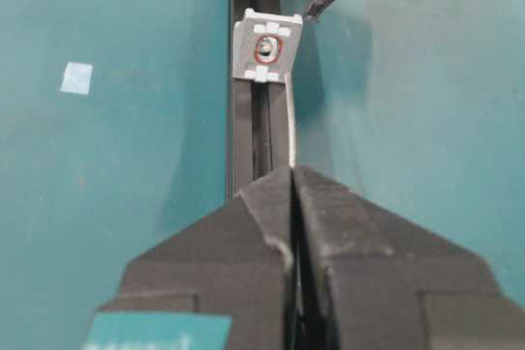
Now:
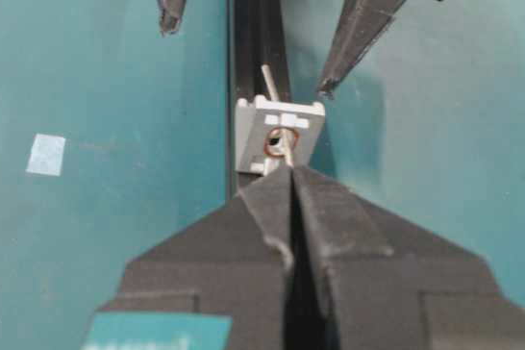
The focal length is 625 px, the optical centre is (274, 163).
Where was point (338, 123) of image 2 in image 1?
[330, 56]
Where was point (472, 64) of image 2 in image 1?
[455, 10]
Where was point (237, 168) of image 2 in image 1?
[233, 76]
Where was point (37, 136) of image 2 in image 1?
[69, 63]
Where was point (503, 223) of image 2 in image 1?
[474, 140]
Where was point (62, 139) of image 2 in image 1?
[90, 67]
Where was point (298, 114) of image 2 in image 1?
[281, 23]
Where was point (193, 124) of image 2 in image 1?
[201, 56]
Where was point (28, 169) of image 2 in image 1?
[61, 89]
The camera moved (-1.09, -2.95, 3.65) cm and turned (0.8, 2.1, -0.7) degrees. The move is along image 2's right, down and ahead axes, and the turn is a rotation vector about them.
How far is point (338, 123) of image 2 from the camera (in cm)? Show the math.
Match in image 1: (330, 56)
Lens distortion: small
With the camera's turn undone = (330, 56) rotated by (-0.8, -2.1, 0.7) degrees = (308, 66)
Parallax in y = 66 - 123 = -57 px
Pixels from centre = 66 - 163 = -97 px
Depth = (focal length * move down - pixels from centre * move ahead) / parallax = (625 * (-2.95) - (-97) * 3.65) / (-57) = (-1843.75 - (-354.05)) / (-57) = -1489.7 / (-57) = 26.1 cm
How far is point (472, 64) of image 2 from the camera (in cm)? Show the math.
Match in image 1: (455, 10)
Lens distortion: small
With the camera's turn undone = (455, 10) rotated by (-0.8, -2.1, 0.7) degrees = (432, 23)
Parallax in y = 23 - 64 = -41 px
Pixels from centre = 23 - 163 = -140 px
Depth = (focal length * move down - pixels from centre * move ahead) / parallax = (625 * (-2.95) - (-140) * 3.65) / (-41) = (-1843.75 - (-511)) / (-41) = -1332.75 / (-41) = 32.5 cm
